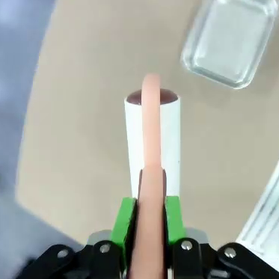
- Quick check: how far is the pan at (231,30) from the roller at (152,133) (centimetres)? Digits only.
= 39.2
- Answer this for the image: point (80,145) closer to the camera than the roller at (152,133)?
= no
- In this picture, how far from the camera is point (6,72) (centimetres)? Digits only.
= 166.9
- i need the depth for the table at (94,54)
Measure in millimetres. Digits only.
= 574
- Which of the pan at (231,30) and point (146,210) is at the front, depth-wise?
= point (146,210)
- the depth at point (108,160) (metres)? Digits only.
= 0.616
